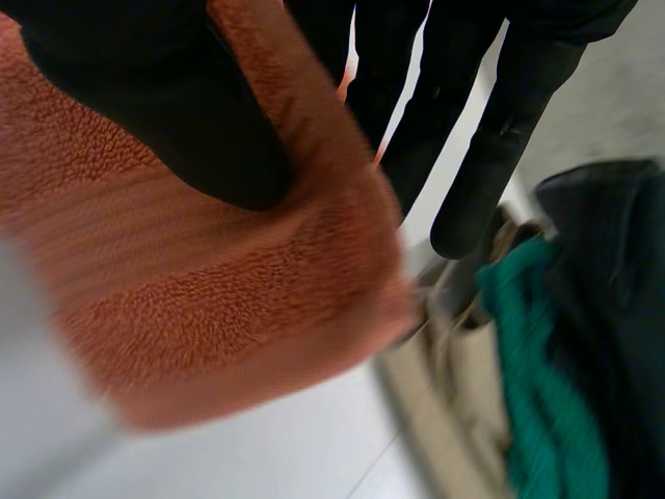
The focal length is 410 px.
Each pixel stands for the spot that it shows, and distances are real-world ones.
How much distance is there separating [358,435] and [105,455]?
146mm

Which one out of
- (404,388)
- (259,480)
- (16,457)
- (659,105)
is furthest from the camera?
(659,105)

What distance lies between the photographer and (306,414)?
22.9 cm

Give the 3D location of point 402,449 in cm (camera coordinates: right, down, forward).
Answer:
(5.1, 13.9, 27.9)

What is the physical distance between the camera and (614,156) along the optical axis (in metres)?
0.543

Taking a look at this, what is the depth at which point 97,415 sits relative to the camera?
16.1 cm

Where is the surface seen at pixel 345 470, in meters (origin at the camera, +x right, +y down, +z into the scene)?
(0.010, 0.133, 0.241)

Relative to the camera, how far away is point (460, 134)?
449mm

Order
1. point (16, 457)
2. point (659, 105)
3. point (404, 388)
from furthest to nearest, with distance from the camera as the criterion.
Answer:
point (659, 105) → point (404, 388) → point (16, 457)

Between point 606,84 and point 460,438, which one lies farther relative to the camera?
point 606,84

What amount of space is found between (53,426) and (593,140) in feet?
2.134

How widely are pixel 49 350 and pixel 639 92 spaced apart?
0.652 meters

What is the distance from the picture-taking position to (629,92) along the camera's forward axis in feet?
1.688

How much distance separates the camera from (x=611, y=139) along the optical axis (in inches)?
21.31

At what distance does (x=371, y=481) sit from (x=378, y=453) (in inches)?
0.66

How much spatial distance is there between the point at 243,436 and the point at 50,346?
9.7 centimetres

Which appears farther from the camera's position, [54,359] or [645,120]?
[645,120]

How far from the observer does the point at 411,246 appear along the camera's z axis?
1.101ft

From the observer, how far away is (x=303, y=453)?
0.732ft

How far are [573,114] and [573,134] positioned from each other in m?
0.027

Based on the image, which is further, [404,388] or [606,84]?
[606,84]

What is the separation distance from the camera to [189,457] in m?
0.181

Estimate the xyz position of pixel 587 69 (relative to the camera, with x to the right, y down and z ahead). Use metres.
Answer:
(0.341, -0.234, 0.535)
